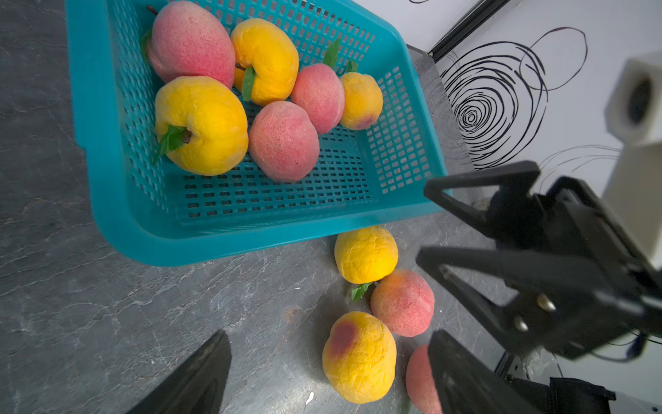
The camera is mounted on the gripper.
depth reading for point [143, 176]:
152 mm
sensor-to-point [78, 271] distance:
173 mm
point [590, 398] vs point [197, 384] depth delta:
273 mm
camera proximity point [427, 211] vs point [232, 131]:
point [232, 131]
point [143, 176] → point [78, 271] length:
95 mm
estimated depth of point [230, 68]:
221 mm
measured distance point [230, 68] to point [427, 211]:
252 mm
